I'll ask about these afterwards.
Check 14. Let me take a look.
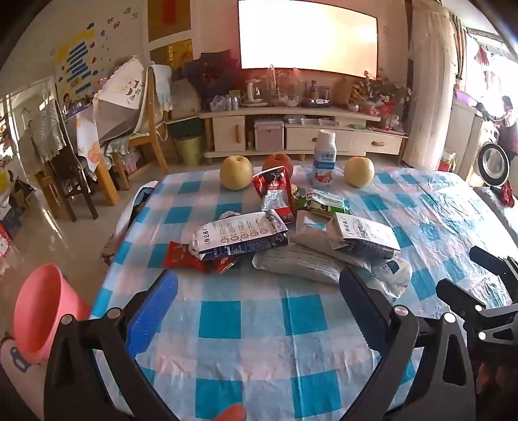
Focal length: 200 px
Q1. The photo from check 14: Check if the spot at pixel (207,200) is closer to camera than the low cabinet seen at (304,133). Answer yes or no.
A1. yes

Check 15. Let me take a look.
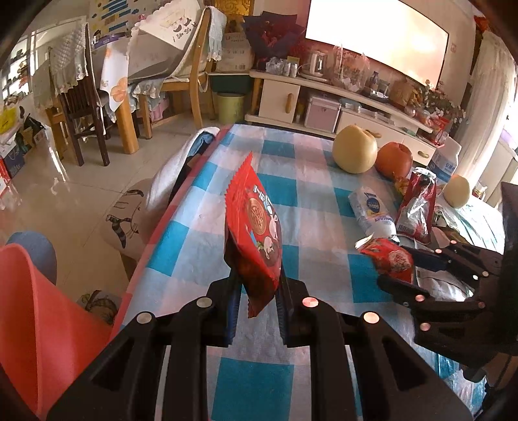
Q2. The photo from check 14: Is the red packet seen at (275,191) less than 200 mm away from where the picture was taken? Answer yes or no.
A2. no

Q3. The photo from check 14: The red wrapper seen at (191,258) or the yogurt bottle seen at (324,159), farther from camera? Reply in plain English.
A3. The yogurt bottle is deeper.

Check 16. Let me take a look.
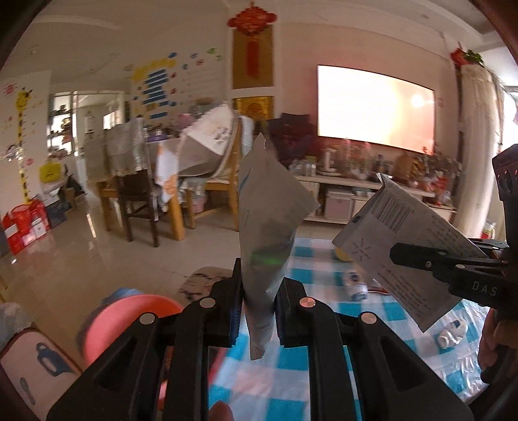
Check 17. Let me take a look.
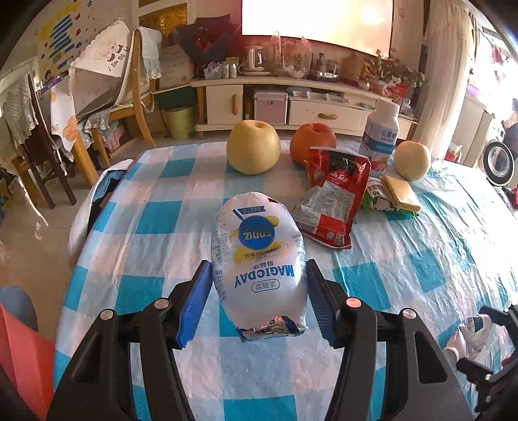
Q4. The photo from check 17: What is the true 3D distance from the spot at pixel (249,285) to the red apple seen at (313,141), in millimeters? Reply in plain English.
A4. About 242 mm.

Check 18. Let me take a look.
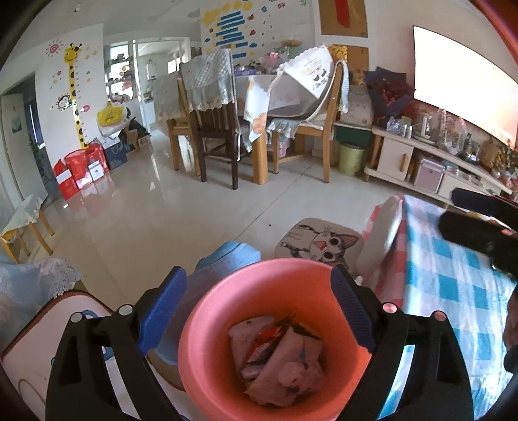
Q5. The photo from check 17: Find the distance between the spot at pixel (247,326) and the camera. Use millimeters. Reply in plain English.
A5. The spot at pixel (247,326) sits about 89 mm away.

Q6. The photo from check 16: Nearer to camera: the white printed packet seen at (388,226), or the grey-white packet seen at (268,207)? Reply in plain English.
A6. The grey-white packet is in front.

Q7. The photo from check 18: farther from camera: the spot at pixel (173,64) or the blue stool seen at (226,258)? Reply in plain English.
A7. The spot at pixel (173,64) is the farther one.

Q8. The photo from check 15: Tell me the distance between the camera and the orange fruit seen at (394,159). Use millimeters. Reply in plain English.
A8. Maybe 287 mm.

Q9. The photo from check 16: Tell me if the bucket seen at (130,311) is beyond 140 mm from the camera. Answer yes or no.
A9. yes

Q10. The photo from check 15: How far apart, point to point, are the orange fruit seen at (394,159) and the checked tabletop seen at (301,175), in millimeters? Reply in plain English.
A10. Around 183 mm.

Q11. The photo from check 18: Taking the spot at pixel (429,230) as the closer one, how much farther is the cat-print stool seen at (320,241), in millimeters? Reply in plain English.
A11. It's 262 mm farther away.

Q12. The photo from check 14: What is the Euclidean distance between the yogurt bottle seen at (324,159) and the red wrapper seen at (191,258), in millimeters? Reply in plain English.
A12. roughly 339 mm

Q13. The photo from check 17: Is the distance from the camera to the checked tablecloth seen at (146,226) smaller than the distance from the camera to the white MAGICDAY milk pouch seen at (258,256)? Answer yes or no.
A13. no

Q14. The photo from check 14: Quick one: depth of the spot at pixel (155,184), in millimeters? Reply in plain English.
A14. About 514 mm from the camera.

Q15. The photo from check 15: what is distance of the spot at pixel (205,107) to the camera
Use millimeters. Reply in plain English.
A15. Looks like 1416 mm.

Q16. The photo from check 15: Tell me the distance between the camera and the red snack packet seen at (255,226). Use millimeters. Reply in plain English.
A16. The red snack packet seen at (255,226) sits about 80 mm away.

